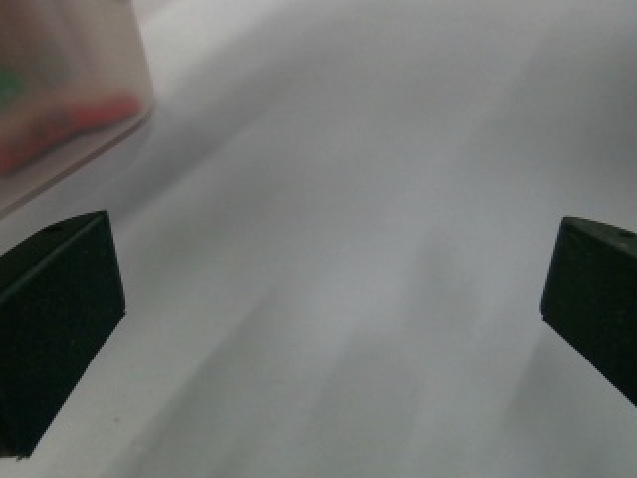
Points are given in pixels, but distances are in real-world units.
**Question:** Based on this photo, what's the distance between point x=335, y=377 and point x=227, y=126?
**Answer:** Just about 11 centimetres.

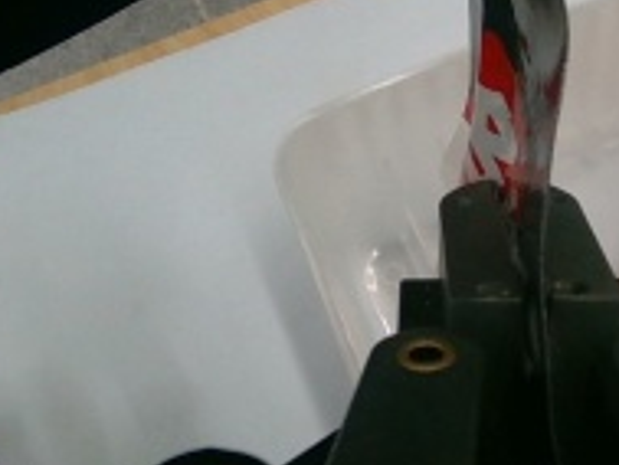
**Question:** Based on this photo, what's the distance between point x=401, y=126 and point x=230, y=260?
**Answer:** Just about 12 centimetres.

